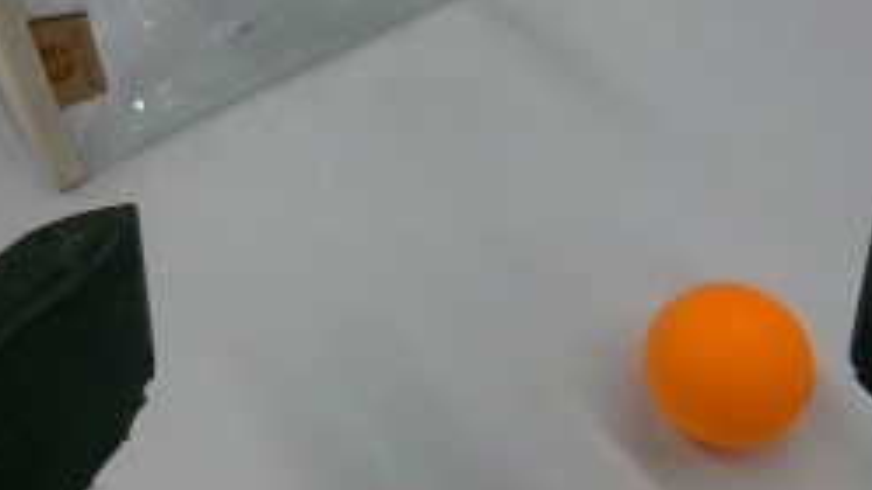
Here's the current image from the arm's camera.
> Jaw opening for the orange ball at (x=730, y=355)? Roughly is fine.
Best guess: 4 centimeters.
